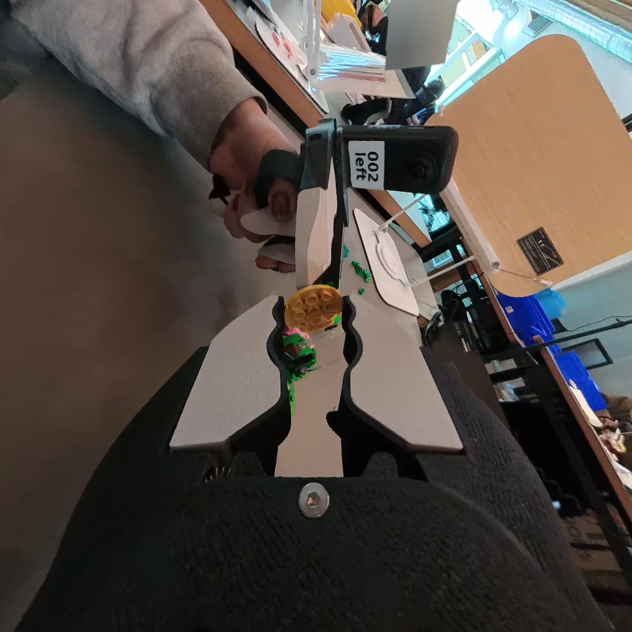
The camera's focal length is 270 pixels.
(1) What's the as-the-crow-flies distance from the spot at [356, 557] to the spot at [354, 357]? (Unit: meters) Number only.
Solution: 0.055
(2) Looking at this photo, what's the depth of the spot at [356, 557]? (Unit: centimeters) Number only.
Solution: 4.3
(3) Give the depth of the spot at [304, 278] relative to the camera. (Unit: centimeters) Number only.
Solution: 13.2
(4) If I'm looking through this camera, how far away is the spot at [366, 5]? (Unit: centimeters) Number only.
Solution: 192.6
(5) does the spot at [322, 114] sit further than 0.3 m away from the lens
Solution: yes
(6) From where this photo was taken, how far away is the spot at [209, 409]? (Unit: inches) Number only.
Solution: 2.8
